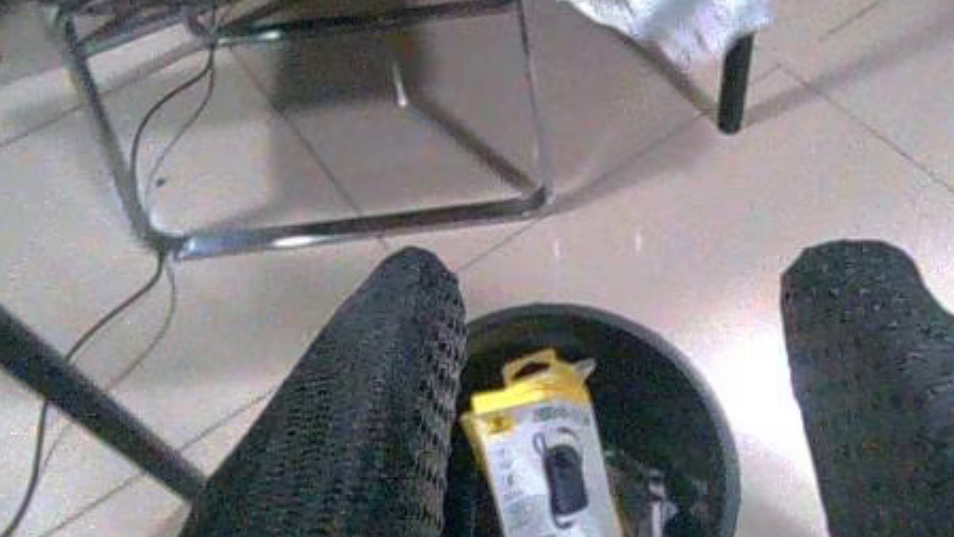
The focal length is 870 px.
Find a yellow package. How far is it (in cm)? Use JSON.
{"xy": [531, 429], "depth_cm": 65.0}
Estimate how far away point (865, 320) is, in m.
0.081
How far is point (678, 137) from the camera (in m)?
1.017
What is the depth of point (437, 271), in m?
0.101
